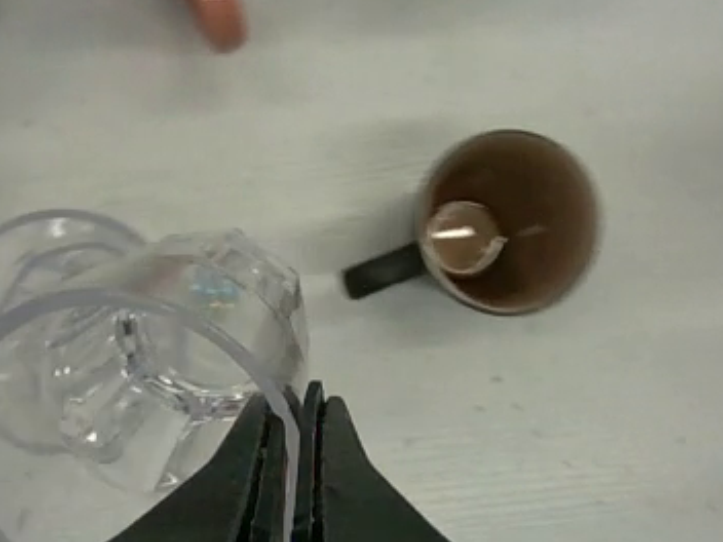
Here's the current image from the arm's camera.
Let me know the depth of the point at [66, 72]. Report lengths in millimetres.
359 millimeters.
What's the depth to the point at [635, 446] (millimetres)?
379 millimeters.
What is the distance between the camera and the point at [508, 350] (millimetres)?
375 millimeters.
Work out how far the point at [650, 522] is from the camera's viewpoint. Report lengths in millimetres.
377 millimeters.
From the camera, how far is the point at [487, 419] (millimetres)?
371 millimeters.
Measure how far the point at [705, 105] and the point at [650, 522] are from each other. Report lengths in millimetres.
202 millimeters.
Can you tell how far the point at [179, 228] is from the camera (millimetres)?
360 millimeters.
